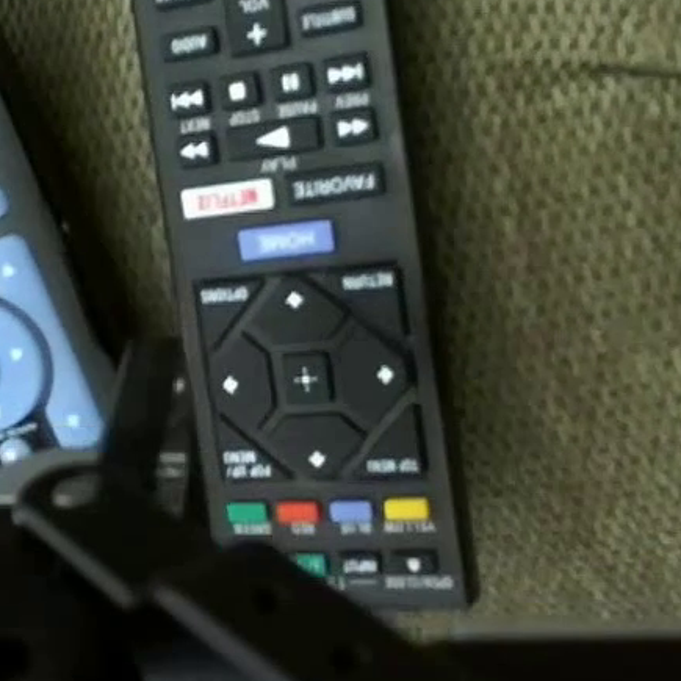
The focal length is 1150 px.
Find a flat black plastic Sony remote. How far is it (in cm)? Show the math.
Position in the image: (298, 238)
Opposite edges: (170, 240), (412, 207)
Apparent size = sqrt((412 - 170)^2 + (240 - 207)^2) = 244 px
Real size: about 3.8 cm
Depth = focal length * real size / apparent size = 1150 * 3.8 / 244 = 17.9 cm
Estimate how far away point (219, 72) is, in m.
0.177
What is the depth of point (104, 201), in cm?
21.3
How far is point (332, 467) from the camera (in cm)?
17.5
